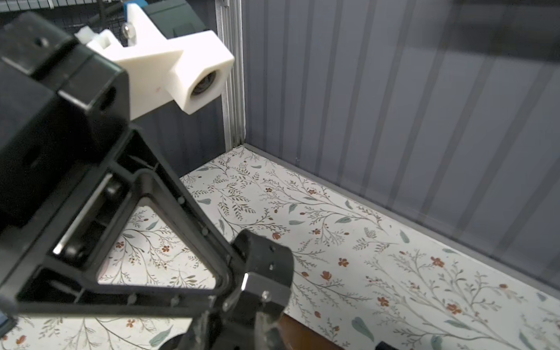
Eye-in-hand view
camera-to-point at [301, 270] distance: 0.45 m
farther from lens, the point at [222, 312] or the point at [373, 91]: the point at [373, 91]
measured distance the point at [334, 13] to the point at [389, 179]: 0.31 m
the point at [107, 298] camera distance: 0.08 m
